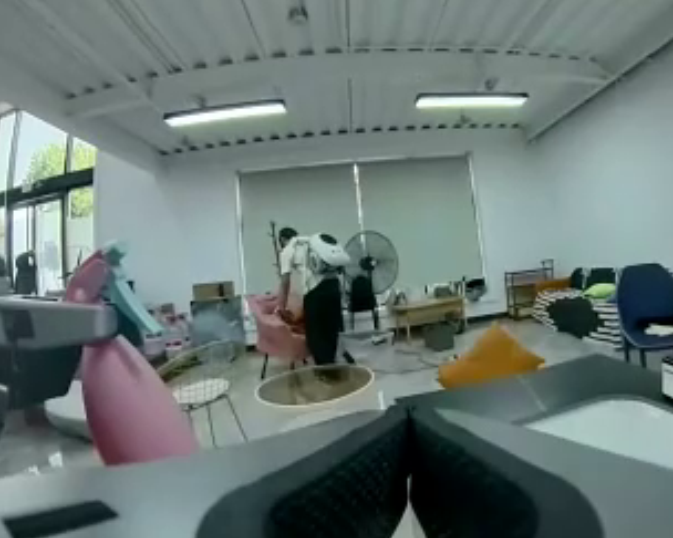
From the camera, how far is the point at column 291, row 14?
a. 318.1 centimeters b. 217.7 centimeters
b
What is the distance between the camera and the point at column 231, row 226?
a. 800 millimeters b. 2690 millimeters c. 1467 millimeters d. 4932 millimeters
d
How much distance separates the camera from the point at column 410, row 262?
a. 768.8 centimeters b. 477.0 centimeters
b
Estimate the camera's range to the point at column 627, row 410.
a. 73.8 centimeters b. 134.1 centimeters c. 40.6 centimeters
c
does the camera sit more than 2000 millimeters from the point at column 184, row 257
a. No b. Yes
b
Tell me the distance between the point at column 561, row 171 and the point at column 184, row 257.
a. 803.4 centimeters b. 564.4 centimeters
b
